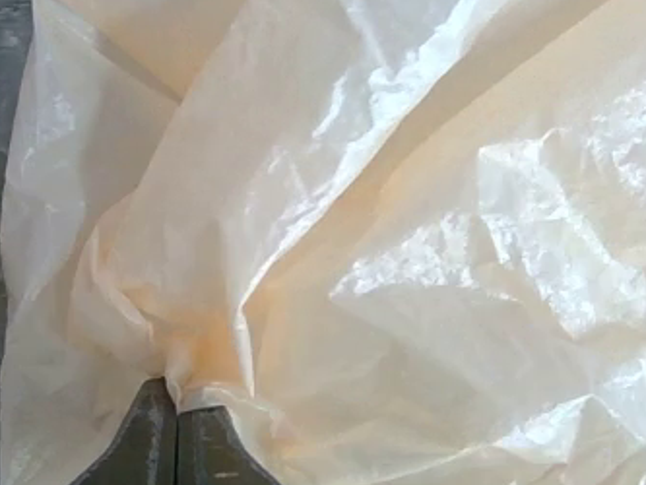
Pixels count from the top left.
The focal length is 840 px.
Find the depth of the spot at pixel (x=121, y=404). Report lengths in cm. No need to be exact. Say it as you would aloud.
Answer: fourteen centimetres
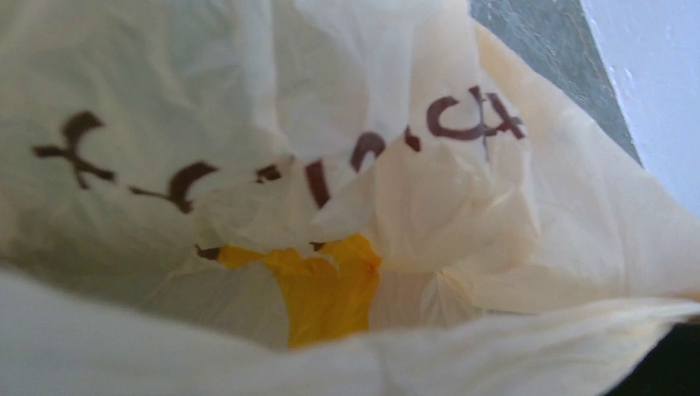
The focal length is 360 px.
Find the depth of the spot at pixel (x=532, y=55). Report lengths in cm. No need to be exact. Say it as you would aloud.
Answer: twenty-six centimetres
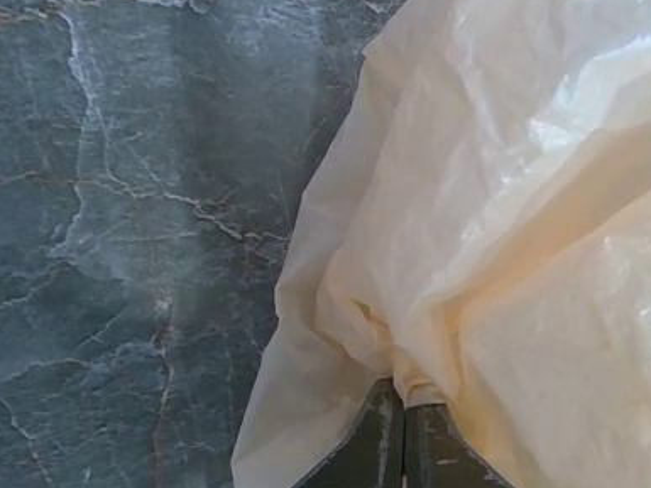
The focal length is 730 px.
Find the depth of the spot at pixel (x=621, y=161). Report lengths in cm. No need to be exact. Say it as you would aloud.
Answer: sixteen centimetres
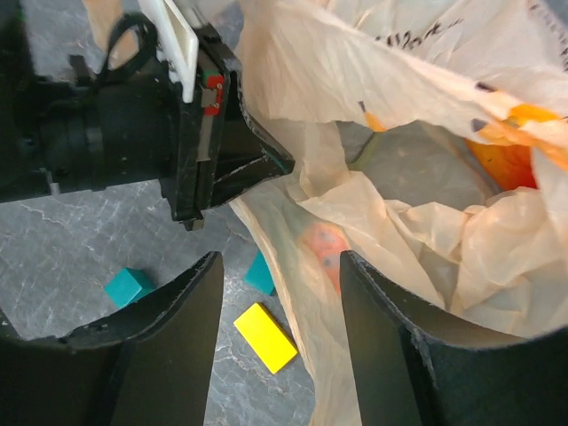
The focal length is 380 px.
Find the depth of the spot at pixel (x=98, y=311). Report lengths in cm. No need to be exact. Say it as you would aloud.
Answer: thirty-three centimetres
